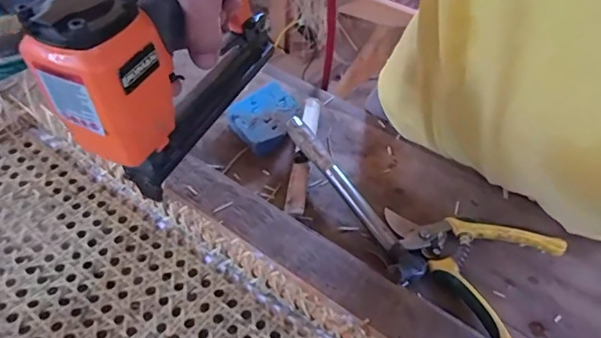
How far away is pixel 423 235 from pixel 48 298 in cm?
34.7

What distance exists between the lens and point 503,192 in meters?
0.551

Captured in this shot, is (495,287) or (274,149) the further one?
(274,149)

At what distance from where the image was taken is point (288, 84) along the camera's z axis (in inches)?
26.25

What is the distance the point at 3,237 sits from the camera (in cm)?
37.8

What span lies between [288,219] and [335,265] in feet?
0.204

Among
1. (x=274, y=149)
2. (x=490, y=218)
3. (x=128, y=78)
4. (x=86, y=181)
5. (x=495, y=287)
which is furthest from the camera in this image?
(x=274, y=149)

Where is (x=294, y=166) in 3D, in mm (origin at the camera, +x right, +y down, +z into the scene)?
(-6, -3, 575)

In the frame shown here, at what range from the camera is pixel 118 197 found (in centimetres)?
41.6

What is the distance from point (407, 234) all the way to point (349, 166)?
0.398ft

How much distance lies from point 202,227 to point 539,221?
38.5cm

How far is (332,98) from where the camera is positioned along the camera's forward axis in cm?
68.3

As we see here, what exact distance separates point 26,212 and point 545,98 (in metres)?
0.396

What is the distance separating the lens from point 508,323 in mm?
452

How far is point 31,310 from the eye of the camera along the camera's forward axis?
0.338 metres

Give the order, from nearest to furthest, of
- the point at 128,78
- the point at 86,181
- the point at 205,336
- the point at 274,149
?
the point at 128,78, the point at 205,336, the point at 86,181, the point at 274,149

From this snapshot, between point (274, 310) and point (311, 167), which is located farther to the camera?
point (311, 167)

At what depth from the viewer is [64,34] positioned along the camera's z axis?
24.8cm

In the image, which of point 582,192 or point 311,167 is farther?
point 311,167

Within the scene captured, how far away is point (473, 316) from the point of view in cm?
44.7

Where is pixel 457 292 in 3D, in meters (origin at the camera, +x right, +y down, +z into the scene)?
(0.156, 0.122, 0.469)

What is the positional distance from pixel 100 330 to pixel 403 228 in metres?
0.312

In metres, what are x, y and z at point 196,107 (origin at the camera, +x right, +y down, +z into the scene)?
(-0.085, -0.051, 0.396)
